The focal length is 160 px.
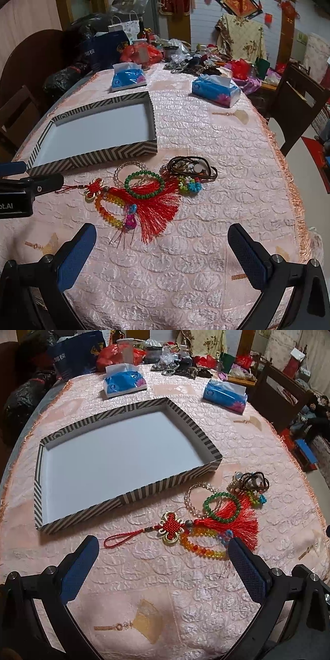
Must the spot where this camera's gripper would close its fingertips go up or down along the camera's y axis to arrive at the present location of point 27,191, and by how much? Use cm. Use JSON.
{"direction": "up", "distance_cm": 3.4}

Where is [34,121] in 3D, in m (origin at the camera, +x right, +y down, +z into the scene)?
(-0.841, -0.313, 0.728)

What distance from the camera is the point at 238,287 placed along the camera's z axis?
0.149 metres

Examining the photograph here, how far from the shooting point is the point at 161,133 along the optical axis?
0.349m

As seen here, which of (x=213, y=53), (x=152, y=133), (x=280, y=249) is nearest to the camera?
(x=280, y=249)

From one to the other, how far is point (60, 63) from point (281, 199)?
1.700m

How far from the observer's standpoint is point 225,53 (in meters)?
2.057

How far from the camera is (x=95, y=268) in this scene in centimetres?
17.6

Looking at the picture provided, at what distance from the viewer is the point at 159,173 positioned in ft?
0.915

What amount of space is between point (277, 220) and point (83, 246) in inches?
10.90

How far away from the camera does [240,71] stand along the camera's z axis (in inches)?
55.64

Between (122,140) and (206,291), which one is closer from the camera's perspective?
(206,291)

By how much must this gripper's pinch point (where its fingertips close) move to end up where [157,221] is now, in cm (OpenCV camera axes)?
(-0.8, 3.5, 9.8)

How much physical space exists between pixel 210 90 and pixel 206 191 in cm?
32.1

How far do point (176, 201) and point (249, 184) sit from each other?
140 mm

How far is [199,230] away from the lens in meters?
0.210

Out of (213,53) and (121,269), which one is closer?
(121,269)

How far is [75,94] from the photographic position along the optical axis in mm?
594

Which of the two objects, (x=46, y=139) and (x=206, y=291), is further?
(x=46, y=139)

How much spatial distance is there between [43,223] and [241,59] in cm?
201.9

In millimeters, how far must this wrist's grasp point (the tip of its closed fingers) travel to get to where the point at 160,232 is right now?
98

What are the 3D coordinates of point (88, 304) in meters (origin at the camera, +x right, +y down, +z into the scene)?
(-0.110, 0.198, 0.136)

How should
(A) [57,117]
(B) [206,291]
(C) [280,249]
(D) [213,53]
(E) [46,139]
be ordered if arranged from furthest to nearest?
1. (D) [213,53]
2. (A) [57,117]
3. (E) [46,139]
4. (C) [280,249]
5. (B) [206,291]

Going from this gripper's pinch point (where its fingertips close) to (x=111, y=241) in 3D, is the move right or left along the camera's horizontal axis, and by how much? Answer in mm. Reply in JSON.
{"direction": "left", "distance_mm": 77}

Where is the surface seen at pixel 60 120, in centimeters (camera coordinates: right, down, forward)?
(-34.1, -15.8, 42.0)

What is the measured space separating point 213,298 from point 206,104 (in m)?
0.454

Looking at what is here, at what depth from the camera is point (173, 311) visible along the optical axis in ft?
0.445
